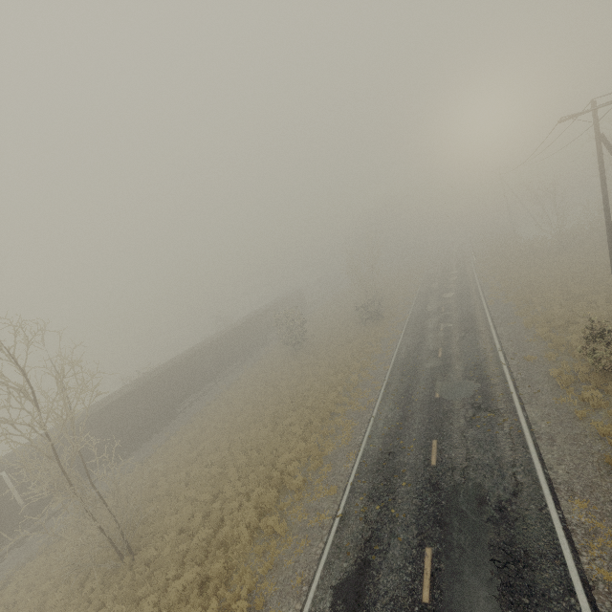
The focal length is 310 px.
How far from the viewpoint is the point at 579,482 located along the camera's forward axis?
10.2 metres

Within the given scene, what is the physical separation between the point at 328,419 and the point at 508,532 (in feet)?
37.6

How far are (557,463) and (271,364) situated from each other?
27.3 m

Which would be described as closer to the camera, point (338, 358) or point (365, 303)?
point (338, 358)

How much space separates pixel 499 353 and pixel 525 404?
5535 millimetres

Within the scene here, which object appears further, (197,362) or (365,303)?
(365,303)

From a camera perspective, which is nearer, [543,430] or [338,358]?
[543,430]

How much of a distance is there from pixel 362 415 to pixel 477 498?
27.9 ft

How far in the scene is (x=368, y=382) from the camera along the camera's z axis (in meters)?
22.6

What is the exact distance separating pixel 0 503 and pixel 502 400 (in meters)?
28.5

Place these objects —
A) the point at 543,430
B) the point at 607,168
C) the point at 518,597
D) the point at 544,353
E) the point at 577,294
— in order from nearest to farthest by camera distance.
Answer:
the point at 518,597, the point at 543,430, the point at 544,353, the point at 577,294, the point at 607,168

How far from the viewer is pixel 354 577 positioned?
32.4 feet

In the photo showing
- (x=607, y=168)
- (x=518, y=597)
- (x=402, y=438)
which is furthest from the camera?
(x=607, y=168)

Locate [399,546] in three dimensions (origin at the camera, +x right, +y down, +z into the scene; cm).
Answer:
(311, 802, 1020)

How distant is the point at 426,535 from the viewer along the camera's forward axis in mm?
10211

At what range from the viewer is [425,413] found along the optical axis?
53.5ft

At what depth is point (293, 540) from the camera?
12297 millimetres

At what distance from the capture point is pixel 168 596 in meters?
11.7

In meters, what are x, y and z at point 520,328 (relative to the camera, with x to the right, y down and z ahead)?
(15.28, 1.60, 21.78)

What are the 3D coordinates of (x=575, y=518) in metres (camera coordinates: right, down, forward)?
(8.15, 6.44, 9.27)

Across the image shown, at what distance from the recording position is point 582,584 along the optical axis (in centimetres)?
773

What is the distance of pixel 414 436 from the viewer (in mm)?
14953

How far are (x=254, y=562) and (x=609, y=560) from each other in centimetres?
1126
